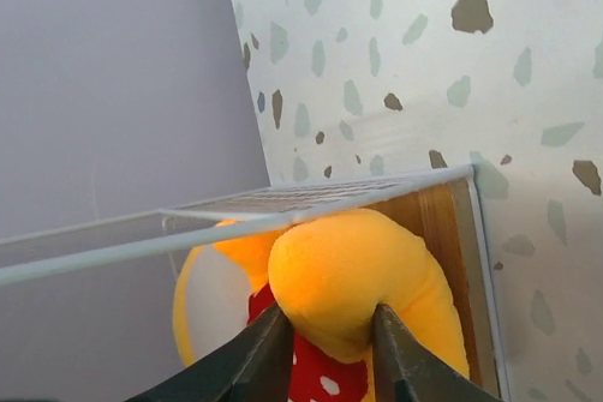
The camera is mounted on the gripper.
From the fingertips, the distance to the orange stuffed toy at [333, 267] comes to 0.02 m.
